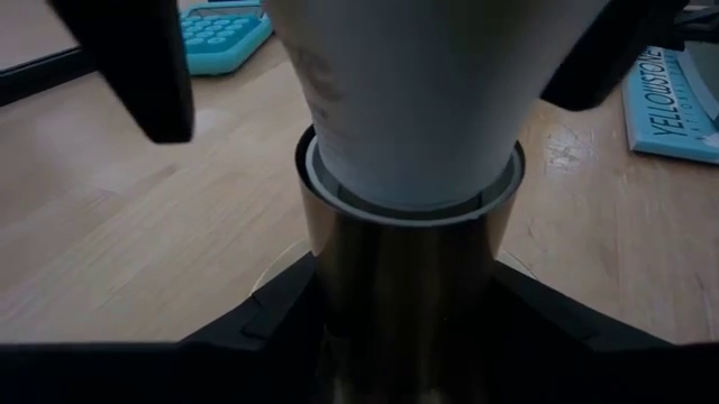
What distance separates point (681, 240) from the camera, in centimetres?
Around 13.6cm.
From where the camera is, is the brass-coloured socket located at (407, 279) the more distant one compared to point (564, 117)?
No
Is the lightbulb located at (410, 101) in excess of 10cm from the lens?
No
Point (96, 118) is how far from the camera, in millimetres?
About 256mm from the camera.
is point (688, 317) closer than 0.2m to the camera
Yes
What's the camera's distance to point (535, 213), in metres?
About 0.152m from the camera.
